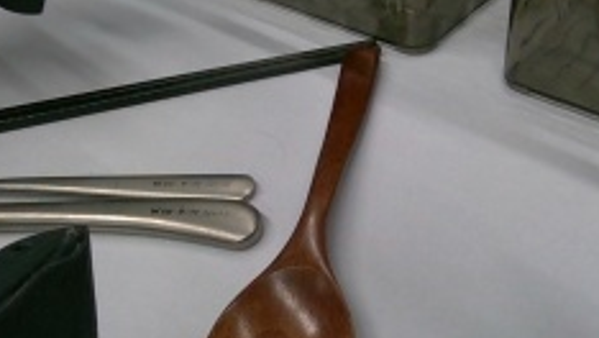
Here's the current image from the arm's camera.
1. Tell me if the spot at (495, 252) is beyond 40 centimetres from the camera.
No
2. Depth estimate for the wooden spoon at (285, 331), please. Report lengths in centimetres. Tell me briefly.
The distance between the lens and the wooden spoon at (285, 331) is 14.5 centimetres.
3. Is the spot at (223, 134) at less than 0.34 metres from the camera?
Yes
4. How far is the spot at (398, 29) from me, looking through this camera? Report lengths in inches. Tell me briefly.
The spot at (398, 29) sits 9.4 inches from the camera.
